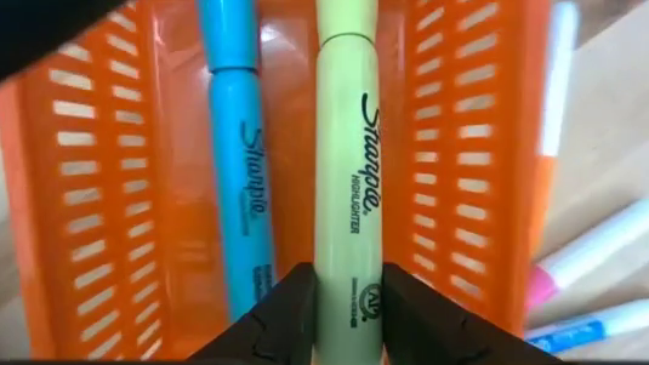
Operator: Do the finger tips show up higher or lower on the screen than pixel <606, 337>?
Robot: higher
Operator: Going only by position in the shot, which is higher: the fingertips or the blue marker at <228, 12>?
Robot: the blue marker at <228, 12>
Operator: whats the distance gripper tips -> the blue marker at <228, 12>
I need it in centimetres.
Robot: 8.6 centimetres
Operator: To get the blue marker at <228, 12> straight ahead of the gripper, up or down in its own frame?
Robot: up
